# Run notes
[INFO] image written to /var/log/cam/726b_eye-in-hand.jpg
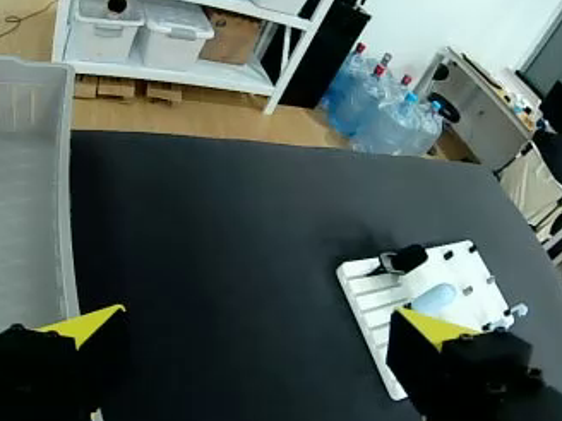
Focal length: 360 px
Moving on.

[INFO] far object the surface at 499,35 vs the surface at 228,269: The surface at 499,35
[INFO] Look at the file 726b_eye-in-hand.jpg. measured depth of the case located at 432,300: 13.1 inches
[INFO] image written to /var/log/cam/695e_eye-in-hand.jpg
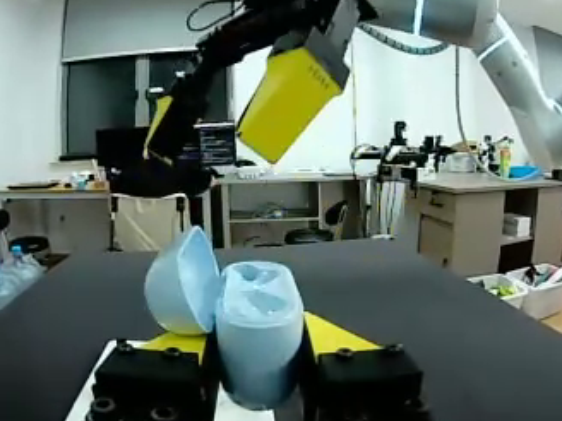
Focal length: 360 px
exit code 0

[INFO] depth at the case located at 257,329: 3.8 inches
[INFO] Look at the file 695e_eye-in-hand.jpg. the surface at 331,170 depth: 108.4 inches
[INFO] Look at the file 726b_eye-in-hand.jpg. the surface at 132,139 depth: 14.2 inches
